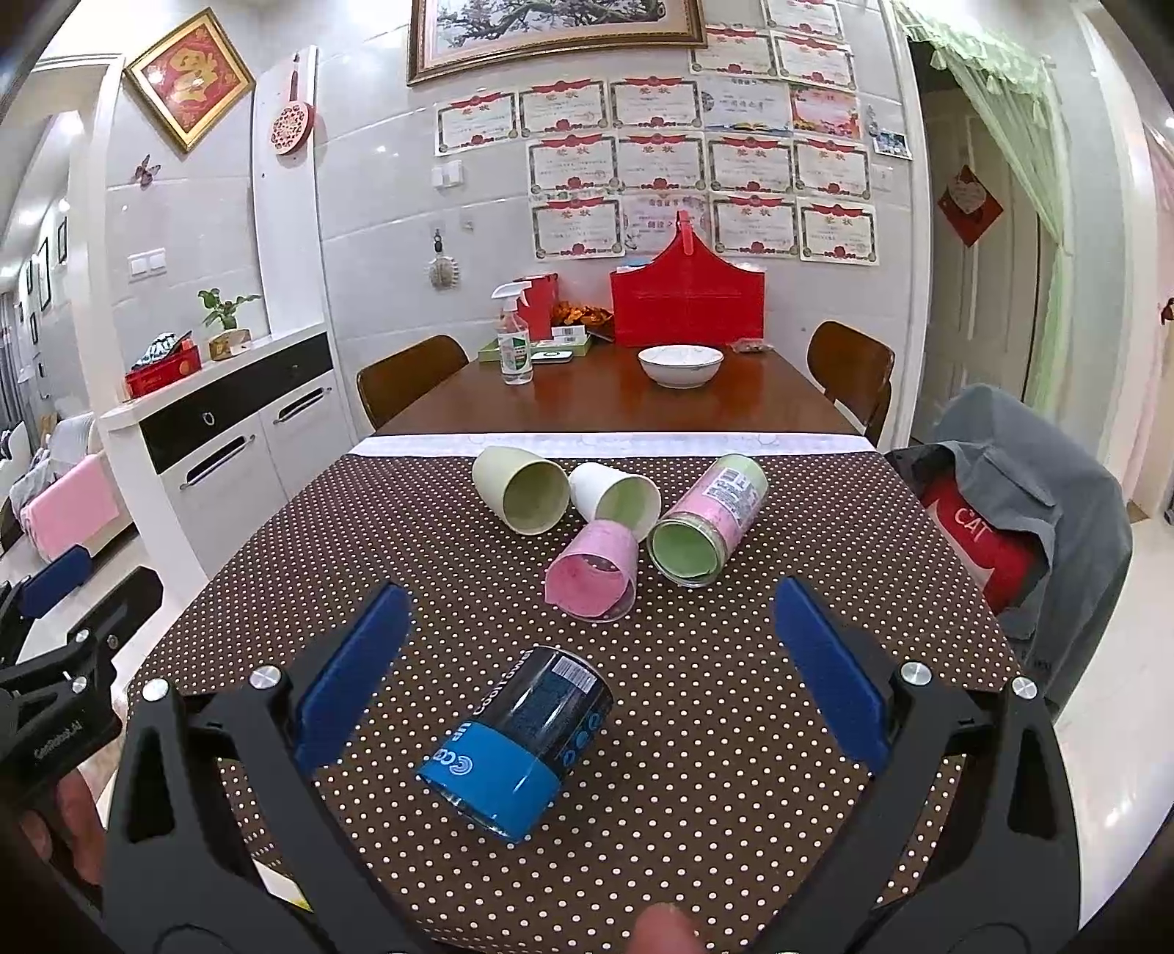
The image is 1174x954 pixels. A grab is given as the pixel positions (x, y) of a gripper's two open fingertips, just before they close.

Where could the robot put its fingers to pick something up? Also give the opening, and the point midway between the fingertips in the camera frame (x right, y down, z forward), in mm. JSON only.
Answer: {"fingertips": [[539, 576], [646, 578]], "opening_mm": 85, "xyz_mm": [2, 97, 350]}

